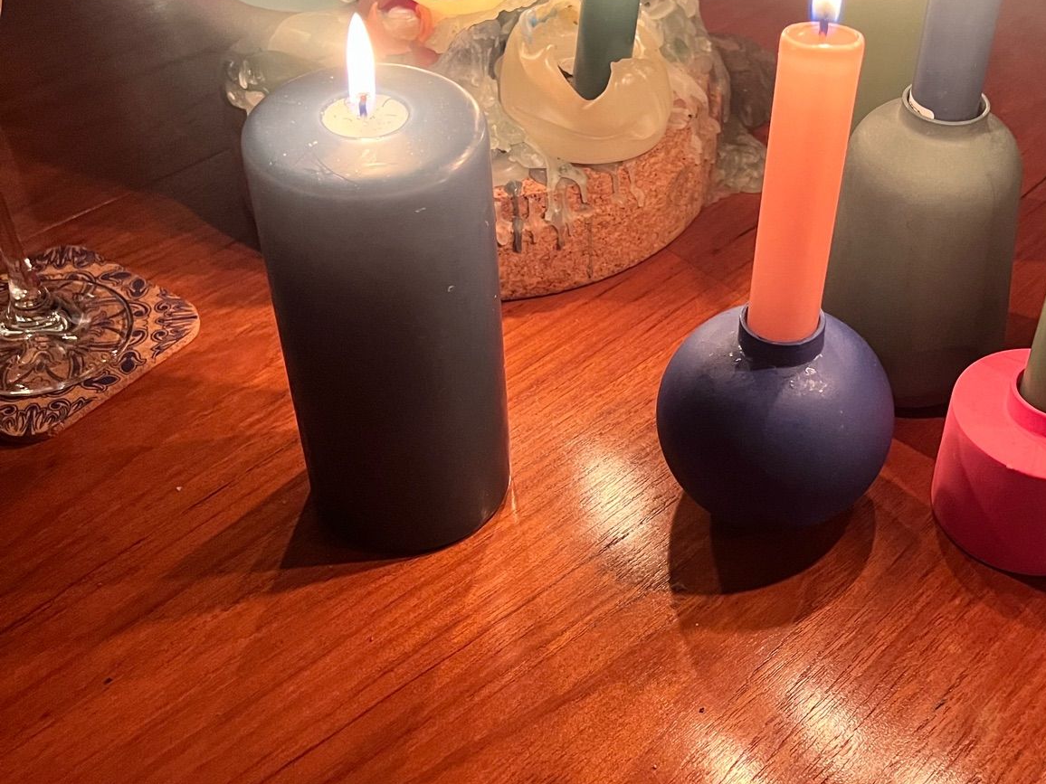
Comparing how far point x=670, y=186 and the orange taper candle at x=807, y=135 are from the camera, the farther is point x=670, y=186.
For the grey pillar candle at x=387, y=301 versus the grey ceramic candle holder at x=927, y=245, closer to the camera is the grey pillar candle.
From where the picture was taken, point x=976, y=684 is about 47.8 centimetres away.
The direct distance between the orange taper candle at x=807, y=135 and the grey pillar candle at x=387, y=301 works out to 11.5 centimetres.
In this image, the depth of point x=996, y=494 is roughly 49.2 centimetres.
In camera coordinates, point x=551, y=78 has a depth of 57.2 centimetres.
